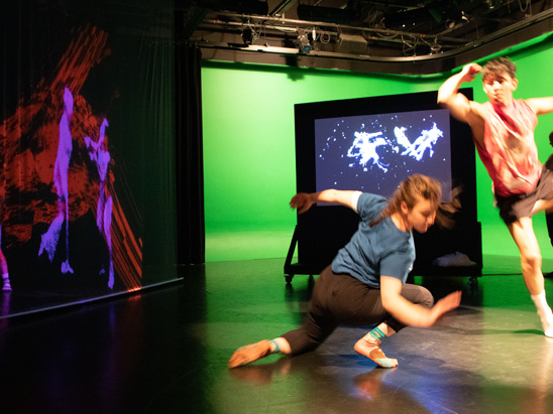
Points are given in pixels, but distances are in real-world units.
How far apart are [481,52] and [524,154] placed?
7.71 m

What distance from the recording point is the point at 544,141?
29.1 feet

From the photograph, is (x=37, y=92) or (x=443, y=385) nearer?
(x=443, y=385)

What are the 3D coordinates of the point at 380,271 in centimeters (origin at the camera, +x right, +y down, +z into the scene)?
(45, 28, 232)

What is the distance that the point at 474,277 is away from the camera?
5693 mm

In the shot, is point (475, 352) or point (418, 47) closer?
point (475, 352)

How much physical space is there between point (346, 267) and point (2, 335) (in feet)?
7.91

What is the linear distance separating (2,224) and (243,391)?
2490 millimetres

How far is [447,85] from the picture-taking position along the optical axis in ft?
10.2

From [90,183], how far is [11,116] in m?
0.99

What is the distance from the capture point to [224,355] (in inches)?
118

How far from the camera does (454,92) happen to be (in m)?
3.11

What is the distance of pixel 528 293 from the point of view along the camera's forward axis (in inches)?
199

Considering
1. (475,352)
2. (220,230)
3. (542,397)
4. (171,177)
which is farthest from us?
(220,230)

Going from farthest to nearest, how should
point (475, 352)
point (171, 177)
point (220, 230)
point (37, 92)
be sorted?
point (220, 230) > point (171, 177) > point (37, 92) > point (475, 352)

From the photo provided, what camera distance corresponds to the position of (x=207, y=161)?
9.38 meters

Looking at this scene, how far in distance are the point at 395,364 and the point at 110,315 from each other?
95.3 inches

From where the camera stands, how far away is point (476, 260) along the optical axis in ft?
19.1

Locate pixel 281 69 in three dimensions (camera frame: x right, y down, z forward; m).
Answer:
(0.08, -2.55, 9.95)

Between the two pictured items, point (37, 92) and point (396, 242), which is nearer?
point (396, 242)

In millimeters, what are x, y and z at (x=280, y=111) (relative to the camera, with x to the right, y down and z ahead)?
(64, -1754, 9888)

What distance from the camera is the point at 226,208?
9467 millimetres

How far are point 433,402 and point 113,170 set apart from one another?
383cm
